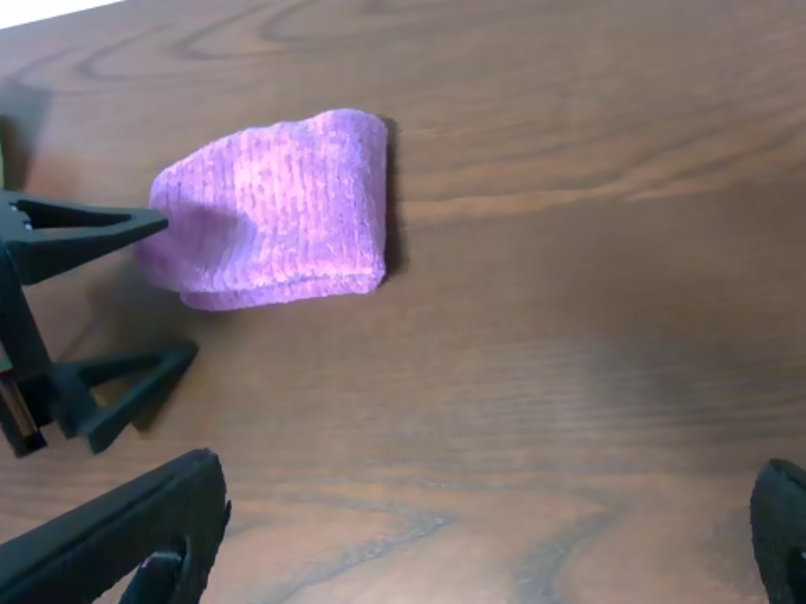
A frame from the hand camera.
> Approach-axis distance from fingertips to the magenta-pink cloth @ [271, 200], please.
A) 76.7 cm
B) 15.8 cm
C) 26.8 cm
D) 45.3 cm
C)
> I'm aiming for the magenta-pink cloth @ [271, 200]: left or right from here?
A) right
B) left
B)
